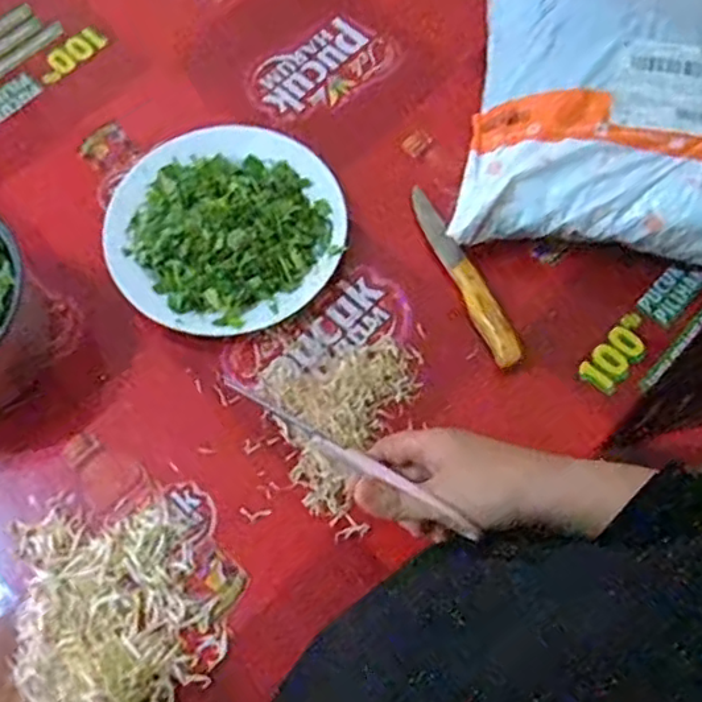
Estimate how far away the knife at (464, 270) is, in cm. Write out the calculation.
Opposite edges: (412, 188), (515, 365)
True size parallel to the image plane ≈ 18.8 cm
Size in pixels = √((515 - 412)² + (365 - 188)²) = 205 px
Focal length ≈ 750 px
Depth = focal length · true size / size in pixels = 750 · 18.8 / 205 = 68.8 cm
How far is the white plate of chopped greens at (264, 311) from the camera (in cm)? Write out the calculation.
Opposite edges: (101, 232), (347, 232)
True size parallel to the image plane ≈ 22.8 cm
Size in pixels = 347 - 101 = 246 px
Depth = focal length · true size / size in pixels = 750 · 22.8 / 246 = 69.5 cm
